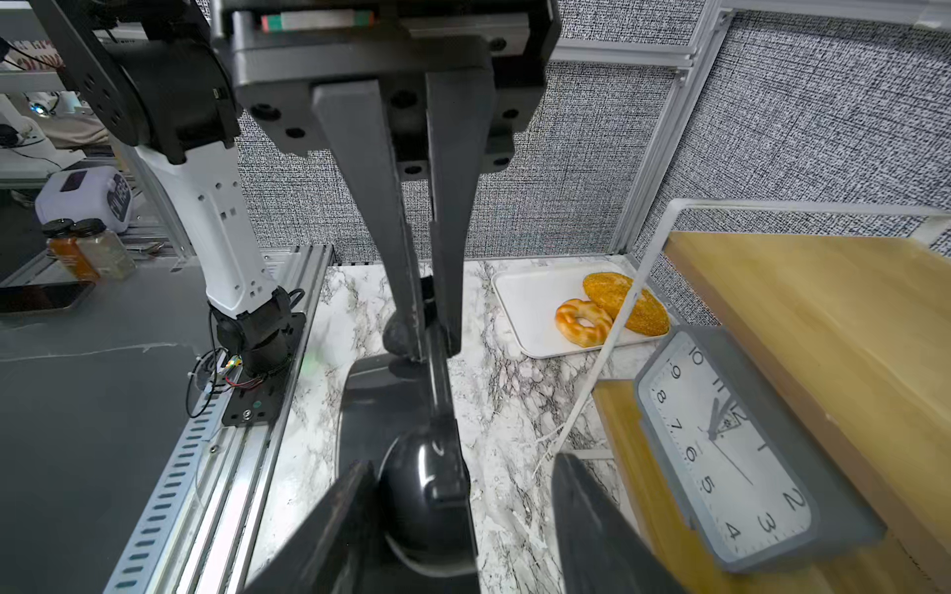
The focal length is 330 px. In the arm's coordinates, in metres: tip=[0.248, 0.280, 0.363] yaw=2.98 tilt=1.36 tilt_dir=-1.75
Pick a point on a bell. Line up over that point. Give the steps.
Bell: pixel (422, 489)
Spot straight below the gripper: (466, 477)
Offset right in the image ≈ -0.012 m
Offset up in the image ≈ -0.005 m
Image right, in the arm's axes = (cos(yaw), sin(yaw)) = (cos(2.98), sin(2.98)) = (-0.987, 0.161)
Image up, in the arm's axes = (-sin(yaw), cos(yaw)) = (-0.161, -0.987)
Move = offset right * image right + offset up * image up = -0.012 * (-0.987, 0.161) + (-0.005) * (-0.161, -0.987) = (0.013, 0.003) m
New position = tip + move = (0.248, 0.280) + (0.013, 0.003) = (0.261, 0.283) m
Distance to move = sqrt(0.013^2 + 0.003^2) = 0.013 m
Lined up to begin with (within 0.02 m)? 0.013 < 0.02, so yes
